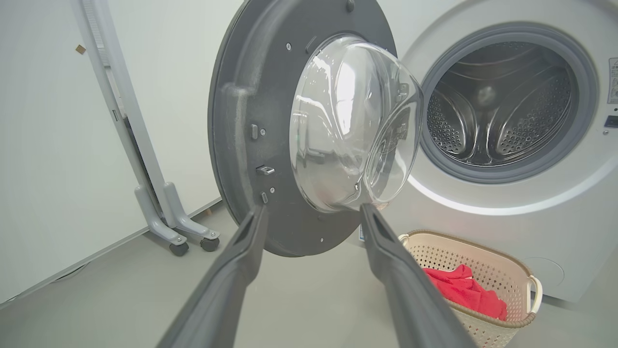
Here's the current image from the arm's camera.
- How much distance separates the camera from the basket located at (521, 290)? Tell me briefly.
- Approximately 19.3 inches.
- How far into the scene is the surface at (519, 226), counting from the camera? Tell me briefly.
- About 20.3 inches.
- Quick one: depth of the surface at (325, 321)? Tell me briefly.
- About 22.4 inches from the camera.
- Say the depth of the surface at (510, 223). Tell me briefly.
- That's 20.6 inches.
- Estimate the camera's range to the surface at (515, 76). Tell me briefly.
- That's 25.5 inches.
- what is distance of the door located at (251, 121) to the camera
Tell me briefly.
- 9.7 inches.
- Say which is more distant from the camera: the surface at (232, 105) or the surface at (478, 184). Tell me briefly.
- Probably the surface at (478, 184).
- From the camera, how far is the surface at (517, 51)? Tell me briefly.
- 24.1 inches or so.
